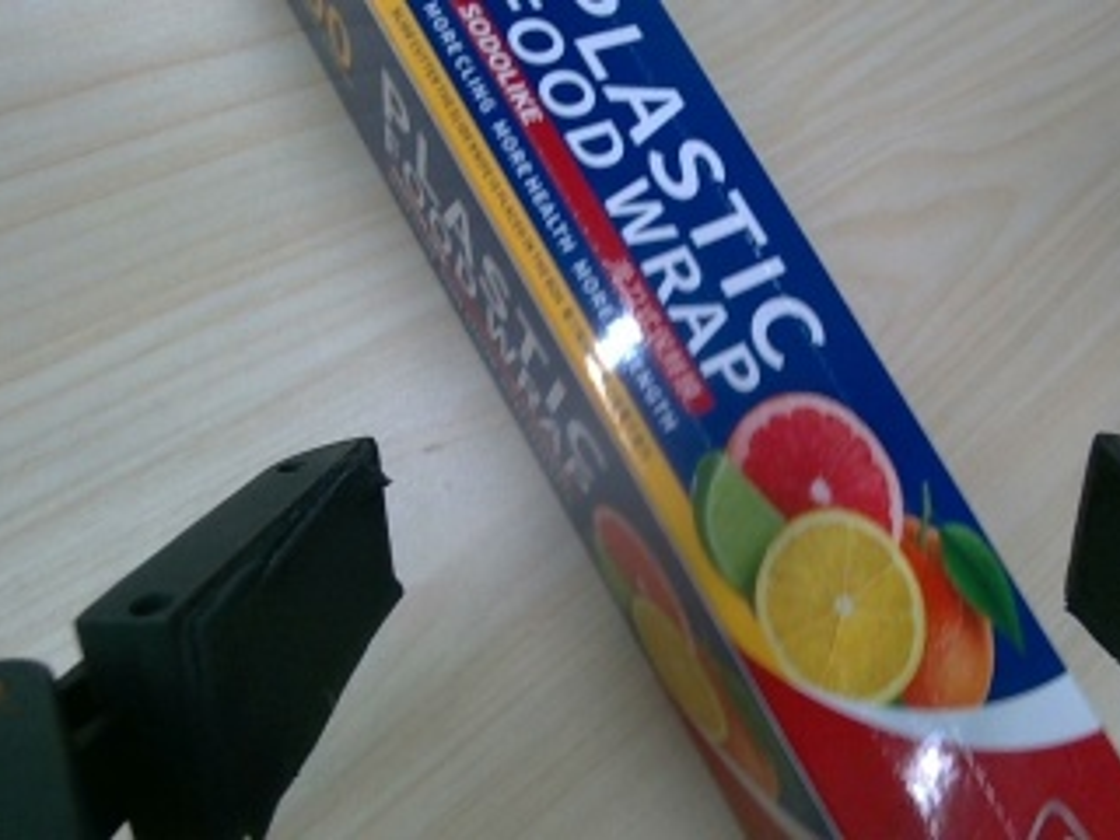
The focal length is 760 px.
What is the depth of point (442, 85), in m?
0.13
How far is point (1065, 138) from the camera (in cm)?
23.7
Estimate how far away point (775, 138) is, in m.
0.21
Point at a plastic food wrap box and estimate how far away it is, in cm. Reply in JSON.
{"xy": [887, 719], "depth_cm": 11.9}
